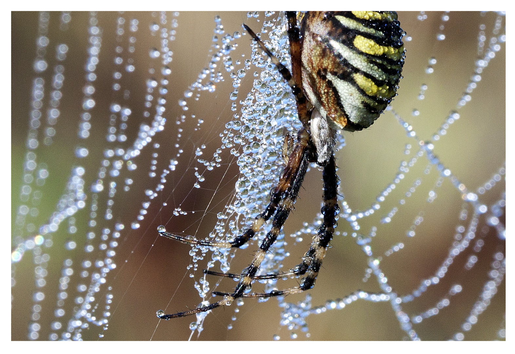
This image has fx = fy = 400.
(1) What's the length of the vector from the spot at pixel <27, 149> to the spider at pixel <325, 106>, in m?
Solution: Around 0.039 m, point to point.
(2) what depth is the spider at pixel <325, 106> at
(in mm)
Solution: Roughly 37 mm from the viewpoint.
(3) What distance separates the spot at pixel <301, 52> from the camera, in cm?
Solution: Estimated at 3.5 cm.
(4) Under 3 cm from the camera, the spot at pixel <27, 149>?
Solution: no
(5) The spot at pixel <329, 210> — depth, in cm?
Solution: I'd say 4.5 cm.
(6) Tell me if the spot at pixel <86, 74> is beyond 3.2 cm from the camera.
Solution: yes
